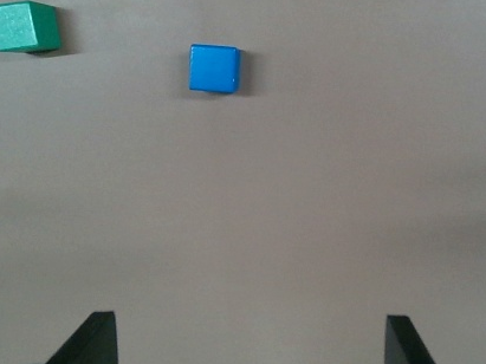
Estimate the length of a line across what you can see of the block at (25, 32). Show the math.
Physical span ≈ 5.4 cm
Opposite edges: (21, 1), (28, 51)
Span in the image = √((28 - 21)² + (51 - 1)²) = 50 px
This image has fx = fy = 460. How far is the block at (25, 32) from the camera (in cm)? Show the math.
Depth = focal length · physical span / span in the image = 460 · 5.4 / 50 = 49.7 cm
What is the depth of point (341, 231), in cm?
57.4
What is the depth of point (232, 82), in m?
0.50
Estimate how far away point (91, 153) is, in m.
0.57
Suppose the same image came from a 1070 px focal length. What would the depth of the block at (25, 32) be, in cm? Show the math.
Depth = focal length · physical span / span in the image = 1070 · 5.4 / 50 = 115.6 cm
